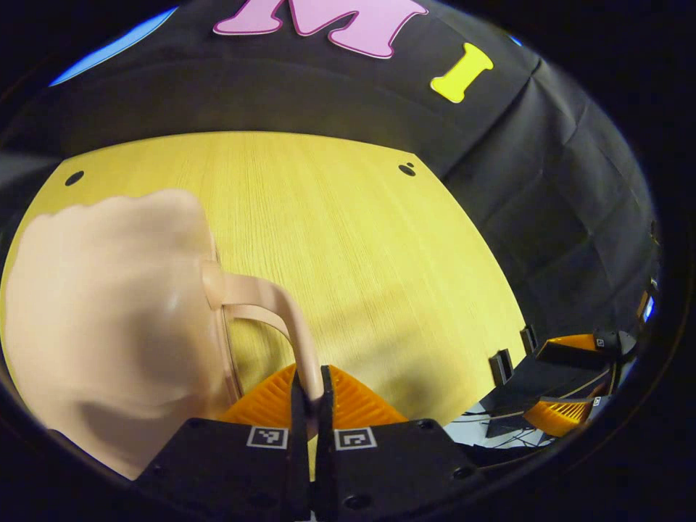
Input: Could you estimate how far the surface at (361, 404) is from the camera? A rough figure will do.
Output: roughly 9 cm
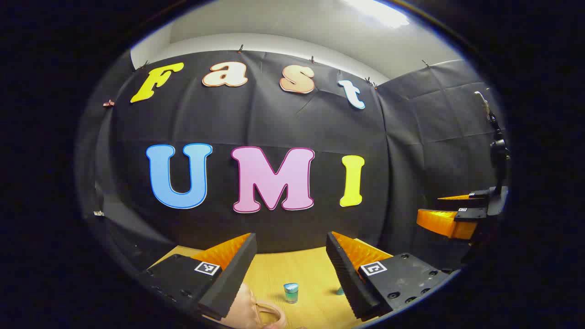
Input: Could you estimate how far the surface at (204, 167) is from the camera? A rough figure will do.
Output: roughly 55 cm
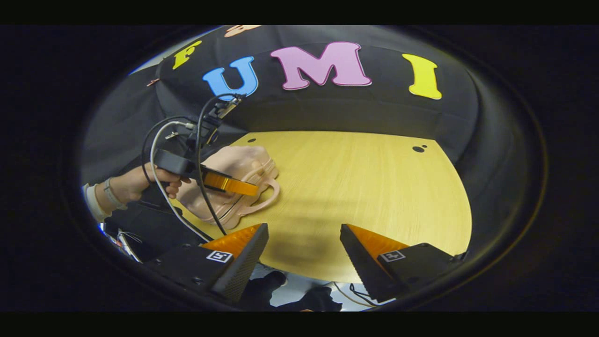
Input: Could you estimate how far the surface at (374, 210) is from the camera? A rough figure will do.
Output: roughly 31 cm
